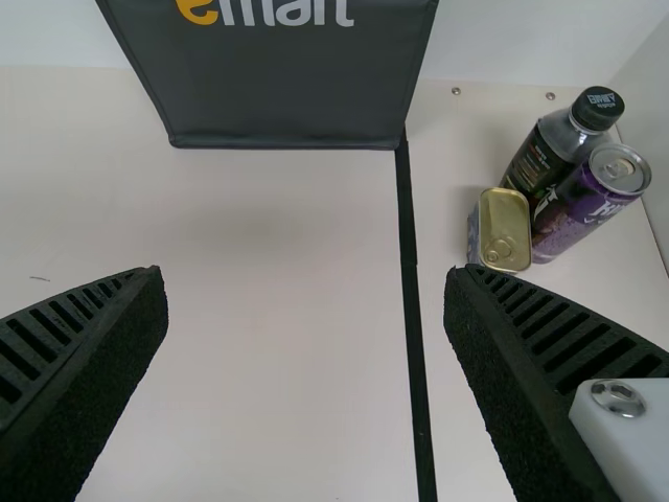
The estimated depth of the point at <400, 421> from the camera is 0.401 metres.
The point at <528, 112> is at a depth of 0.579 metres.
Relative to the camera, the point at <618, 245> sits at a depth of 0.498 metres.
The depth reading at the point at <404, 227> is 0.492 metres.
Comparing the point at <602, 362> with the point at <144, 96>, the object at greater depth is the point at <144, 96>.
